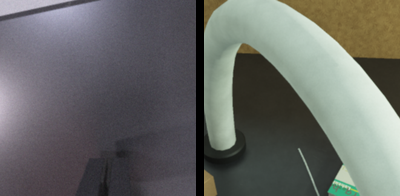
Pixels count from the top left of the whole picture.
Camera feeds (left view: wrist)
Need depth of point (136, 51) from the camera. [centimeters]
Around 9.1 cm.
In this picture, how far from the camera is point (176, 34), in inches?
Around 3.4 in.
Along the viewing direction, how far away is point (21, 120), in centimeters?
I'd estimate 10.9 cm.
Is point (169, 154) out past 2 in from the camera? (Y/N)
Y
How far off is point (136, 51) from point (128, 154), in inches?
~1.9 in
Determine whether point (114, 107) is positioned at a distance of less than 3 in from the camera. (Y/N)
N
